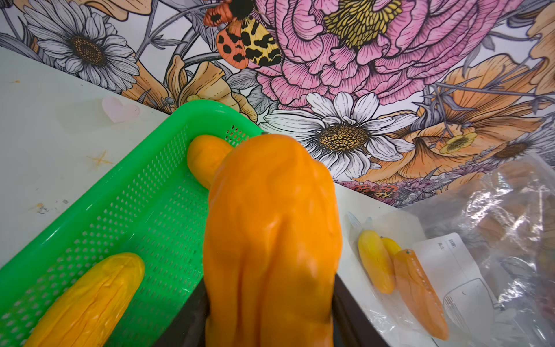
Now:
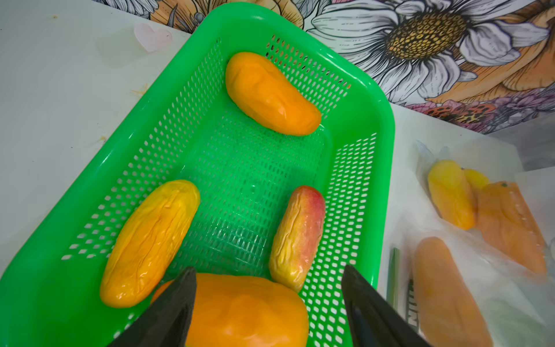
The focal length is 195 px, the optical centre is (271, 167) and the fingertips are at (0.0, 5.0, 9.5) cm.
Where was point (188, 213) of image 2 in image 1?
[128, 291]
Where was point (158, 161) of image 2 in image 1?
[106, 234]
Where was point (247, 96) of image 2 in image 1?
[205, 171]
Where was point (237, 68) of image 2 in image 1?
[199, 147]
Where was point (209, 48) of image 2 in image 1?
[177, 132]
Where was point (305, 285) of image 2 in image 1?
out of view
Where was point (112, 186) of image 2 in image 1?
[48, 266]
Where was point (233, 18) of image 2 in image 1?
[200, 110]
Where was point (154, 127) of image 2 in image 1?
[110, 202]
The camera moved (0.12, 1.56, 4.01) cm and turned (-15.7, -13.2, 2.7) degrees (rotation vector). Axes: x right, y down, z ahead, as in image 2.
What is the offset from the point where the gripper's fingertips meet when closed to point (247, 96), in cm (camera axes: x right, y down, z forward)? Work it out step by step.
In image 1: (205, 171)
Lens distortion: small, but non-square pixels can throw off triangulation
Estimated depth ≈ 25.1 cm
Right of the camera ≈ -3.2 cm
Down from the camera ≈ -8.6 cm
Offset = (right, down, depth) − fingertips = (-3.2, -8.6, 25.1) − (0.0, 5.0, 9.5) = (-3.2, -13.6, 15.6) cm
Between the fingers? no
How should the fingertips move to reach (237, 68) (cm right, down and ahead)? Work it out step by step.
In image 1: (199, 147)
Lens distortion: small, but non-square pixels can throw off triangulation
Estimated depth ≈ 25.0 cm
Right of the camera ≈ -4.4 cm
Down from the camera ≈ -12.0 cm
Offset = (right, down, depth) − fingertips = (-4.4, -12.0, 25.0) − (0.0, 5.0, 9.5) = (-4.4, -17.0, 15.5) cm
Between the fingers? no
